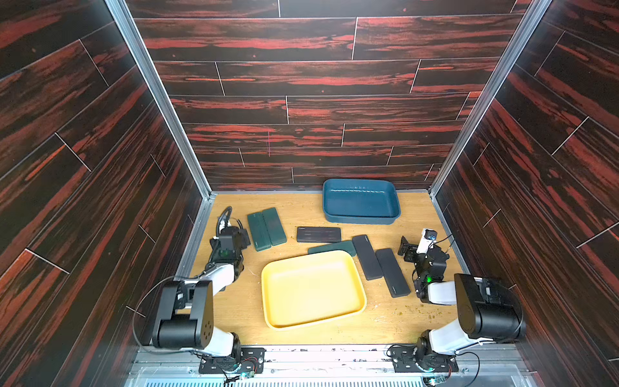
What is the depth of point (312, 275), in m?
0.93
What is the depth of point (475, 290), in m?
0.49
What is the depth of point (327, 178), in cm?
119.4
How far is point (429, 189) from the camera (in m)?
1.25
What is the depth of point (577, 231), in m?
0.59
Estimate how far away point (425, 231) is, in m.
0.81
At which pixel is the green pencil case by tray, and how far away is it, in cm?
(348, 245), 102.9 cm
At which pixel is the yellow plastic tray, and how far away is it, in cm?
(309, 289), 88.7 cm
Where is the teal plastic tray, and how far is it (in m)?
(366, 202), 1.166 m
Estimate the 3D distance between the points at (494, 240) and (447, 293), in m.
0.41
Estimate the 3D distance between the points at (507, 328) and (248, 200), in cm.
105.9
